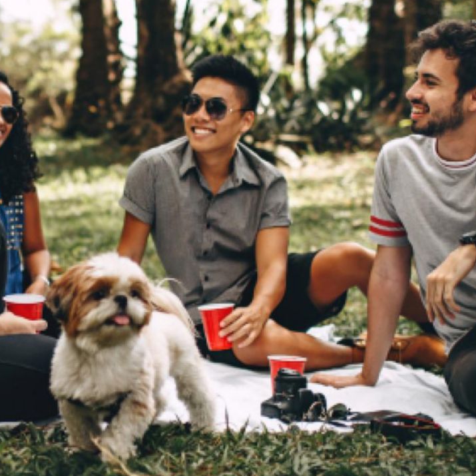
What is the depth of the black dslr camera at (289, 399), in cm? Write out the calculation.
Opposite edges: (260, 407), (327, 407)
Actual size ≈ 27.6 cm
Size in the image = 327 − 260 = 67 px
Focal length ≈ 800 px
Distance from the camera = focal length × actual size ÷ size in the image = 800 × 27.6 ÷ 67 = 329.6 cm
